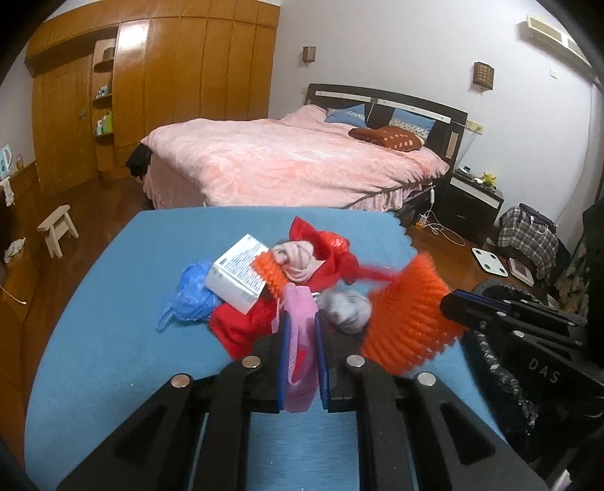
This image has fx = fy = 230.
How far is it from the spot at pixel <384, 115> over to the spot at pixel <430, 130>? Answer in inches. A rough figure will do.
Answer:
About 20 inches.
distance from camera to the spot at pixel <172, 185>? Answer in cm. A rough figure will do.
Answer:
About 86 centimeters.
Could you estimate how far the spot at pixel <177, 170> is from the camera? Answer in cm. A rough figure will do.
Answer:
About 72 centimeters.
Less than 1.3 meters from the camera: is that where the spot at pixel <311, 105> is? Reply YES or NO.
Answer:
NO.
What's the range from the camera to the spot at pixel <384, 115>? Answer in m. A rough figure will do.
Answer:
About 1.87 meters.
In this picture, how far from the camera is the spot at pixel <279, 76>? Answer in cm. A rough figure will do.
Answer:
About 264 centimeters.
